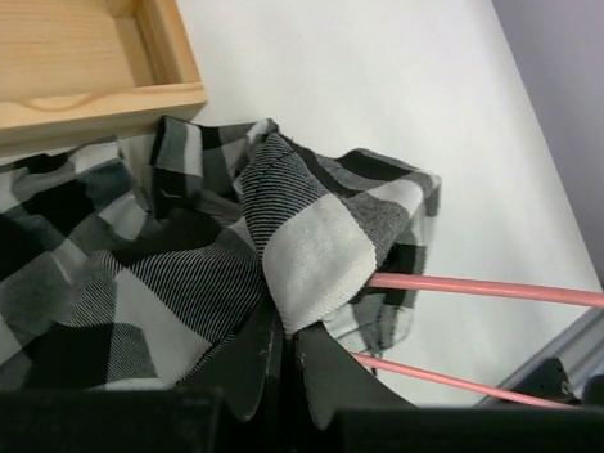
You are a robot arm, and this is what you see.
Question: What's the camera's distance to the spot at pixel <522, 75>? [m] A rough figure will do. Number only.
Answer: 0.73

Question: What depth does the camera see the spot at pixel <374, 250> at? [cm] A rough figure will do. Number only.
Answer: 12

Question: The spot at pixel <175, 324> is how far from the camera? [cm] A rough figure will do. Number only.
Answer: 14

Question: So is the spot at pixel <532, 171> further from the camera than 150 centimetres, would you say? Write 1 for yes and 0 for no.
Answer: 0

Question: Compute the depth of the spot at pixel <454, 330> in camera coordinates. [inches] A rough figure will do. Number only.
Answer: 21

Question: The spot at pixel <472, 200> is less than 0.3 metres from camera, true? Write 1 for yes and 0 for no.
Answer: 0

